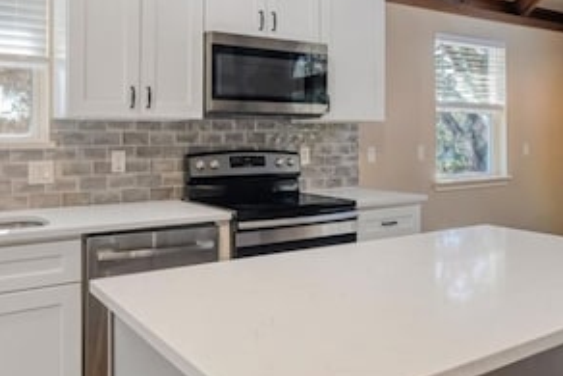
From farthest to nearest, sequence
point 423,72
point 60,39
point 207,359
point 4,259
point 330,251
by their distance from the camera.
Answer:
point 423,72, point 60,39, point 4,259, point 330,251, point 207,359

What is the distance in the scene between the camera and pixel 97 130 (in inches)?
127

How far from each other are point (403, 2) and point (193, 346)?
394 centimetres

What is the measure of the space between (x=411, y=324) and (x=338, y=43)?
2705 mm

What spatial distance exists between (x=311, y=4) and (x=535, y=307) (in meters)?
2.60

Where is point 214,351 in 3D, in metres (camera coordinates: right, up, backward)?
(-0.12, -0.29, -1.11)

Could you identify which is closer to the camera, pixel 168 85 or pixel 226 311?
pixel 226 311

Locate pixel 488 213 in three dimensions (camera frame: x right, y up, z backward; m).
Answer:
(1.85, -0.21, -5.20)

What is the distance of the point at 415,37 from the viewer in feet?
15.1

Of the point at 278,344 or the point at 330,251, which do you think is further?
the point at 330,251

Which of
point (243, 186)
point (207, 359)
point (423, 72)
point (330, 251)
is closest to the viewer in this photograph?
point (207, 359)

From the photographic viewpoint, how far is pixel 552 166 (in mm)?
5755

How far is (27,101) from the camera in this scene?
3.12 m

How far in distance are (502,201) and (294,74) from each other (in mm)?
2819

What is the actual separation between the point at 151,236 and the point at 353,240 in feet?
4.00

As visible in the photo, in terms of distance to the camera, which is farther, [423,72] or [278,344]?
[423,72]

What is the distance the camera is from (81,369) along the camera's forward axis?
8.65ft

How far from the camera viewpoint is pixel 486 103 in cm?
517

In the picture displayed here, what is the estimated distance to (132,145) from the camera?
3.32 meters

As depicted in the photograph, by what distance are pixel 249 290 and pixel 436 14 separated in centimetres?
385

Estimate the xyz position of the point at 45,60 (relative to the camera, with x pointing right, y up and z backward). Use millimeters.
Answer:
(-1237, 677, -3097)

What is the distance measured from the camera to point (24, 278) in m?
2.48

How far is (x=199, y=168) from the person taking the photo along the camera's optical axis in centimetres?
347
